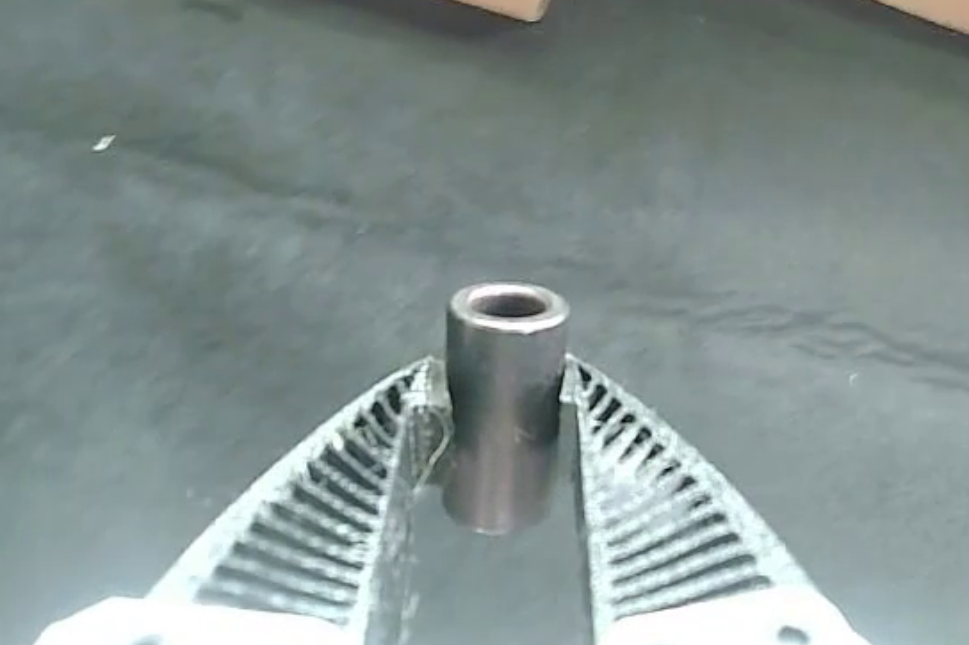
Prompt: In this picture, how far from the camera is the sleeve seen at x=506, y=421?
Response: Looks like 12.1 cm.

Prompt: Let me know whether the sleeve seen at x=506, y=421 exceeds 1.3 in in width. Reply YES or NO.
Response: NO

